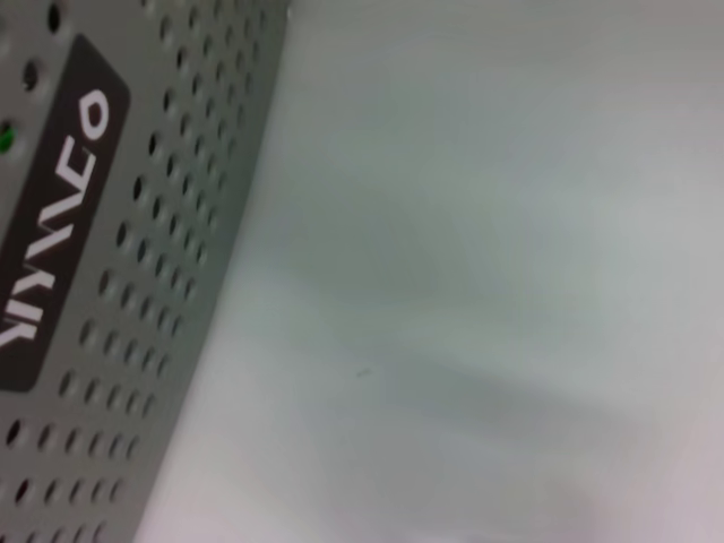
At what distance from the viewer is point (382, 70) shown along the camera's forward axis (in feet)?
0.756

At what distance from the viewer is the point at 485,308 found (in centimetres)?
20.4

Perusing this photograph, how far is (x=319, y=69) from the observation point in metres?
0.232

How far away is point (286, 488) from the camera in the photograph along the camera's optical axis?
195 mm

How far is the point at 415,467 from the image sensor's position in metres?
0.193

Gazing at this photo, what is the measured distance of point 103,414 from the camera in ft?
0.483

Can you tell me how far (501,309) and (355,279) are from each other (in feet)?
0.146

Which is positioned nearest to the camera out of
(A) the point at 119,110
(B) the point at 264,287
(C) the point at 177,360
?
(A) the point at 119,110

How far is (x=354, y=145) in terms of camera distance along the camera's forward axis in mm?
224

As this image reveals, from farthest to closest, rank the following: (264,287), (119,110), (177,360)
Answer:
(264,287), (177,360), (119,110)

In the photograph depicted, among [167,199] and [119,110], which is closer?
[119,110]

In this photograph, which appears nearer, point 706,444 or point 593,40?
point 706,444

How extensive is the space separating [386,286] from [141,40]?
0.341 feet

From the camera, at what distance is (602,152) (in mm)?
215

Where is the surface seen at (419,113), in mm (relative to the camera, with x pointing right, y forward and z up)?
(21, 225, 53)

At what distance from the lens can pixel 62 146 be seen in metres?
0.112

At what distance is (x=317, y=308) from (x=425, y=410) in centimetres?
4.4

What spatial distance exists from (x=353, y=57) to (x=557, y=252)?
9.4 cm

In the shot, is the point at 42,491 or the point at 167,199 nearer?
the point at 42,491

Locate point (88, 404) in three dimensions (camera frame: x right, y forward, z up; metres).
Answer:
(-0.054, 0.140, -0.026)

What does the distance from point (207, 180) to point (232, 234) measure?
0.031 meters

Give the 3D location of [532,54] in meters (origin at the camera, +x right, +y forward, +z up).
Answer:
(0.058, 0.227, 0.072)
